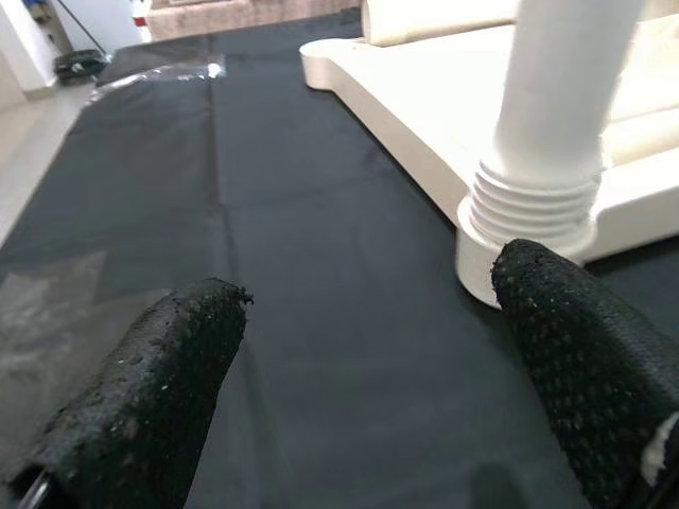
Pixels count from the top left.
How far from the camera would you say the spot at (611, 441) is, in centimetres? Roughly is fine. 6 cm
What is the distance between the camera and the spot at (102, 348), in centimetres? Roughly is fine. 21 cm
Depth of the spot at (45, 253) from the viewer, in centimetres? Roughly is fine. 28 cm
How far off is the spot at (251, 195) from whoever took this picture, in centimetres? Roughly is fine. 30 cm
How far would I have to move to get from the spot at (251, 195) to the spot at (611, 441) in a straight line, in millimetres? 271 mm
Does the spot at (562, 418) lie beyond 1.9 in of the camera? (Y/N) Y
